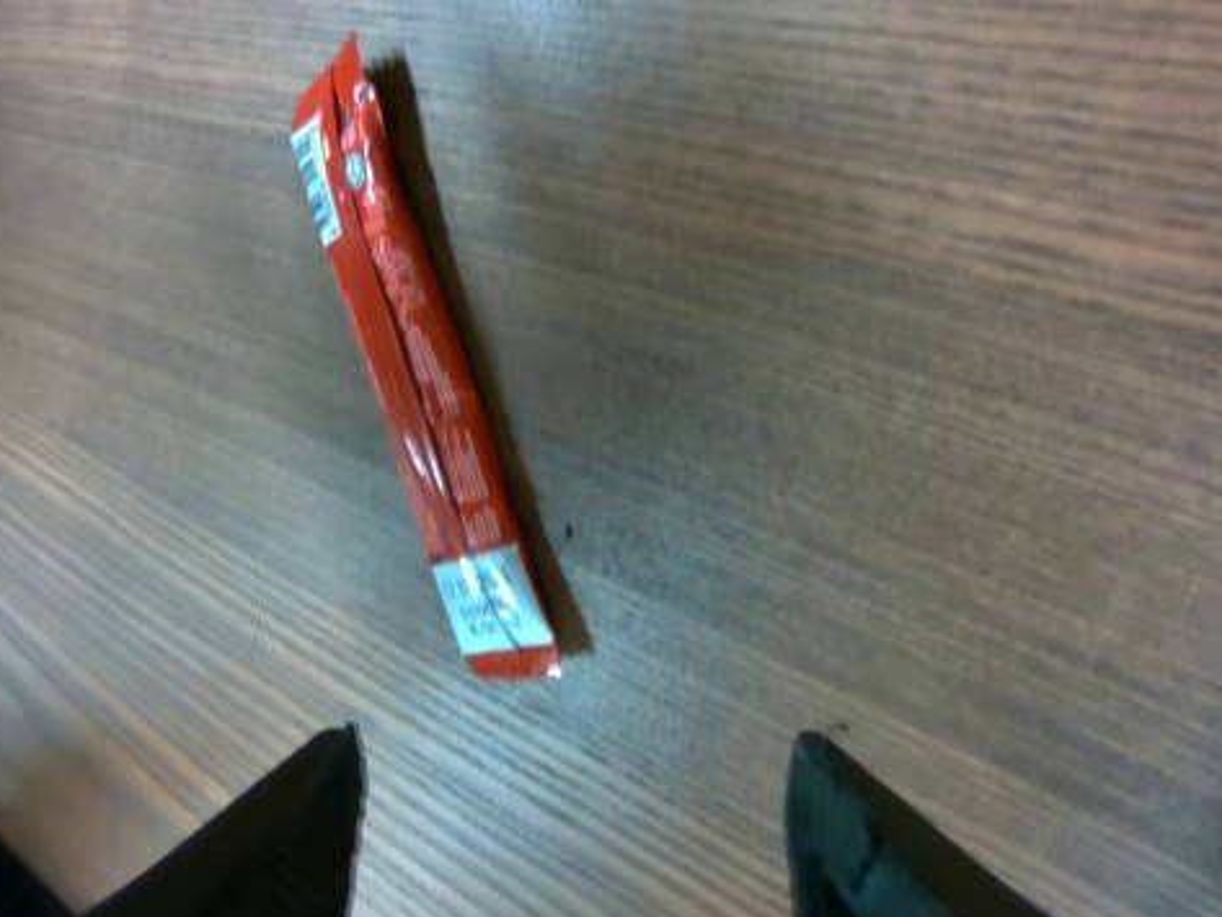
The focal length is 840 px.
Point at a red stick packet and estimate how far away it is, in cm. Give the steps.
Pixel: (342, 153)
Edges: (319, 78), (522, 678)
Size in the image = √((522 - 319)² + (678 - 78)²) = 633 px
Actual size ≈ 15.4 cm
Depth = focal length × actual size / size in the image = 840 × 15.4 / 633 = 20.4 cm
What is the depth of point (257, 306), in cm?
24.0
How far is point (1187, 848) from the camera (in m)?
0.140
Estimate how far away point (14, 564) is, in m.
0.350
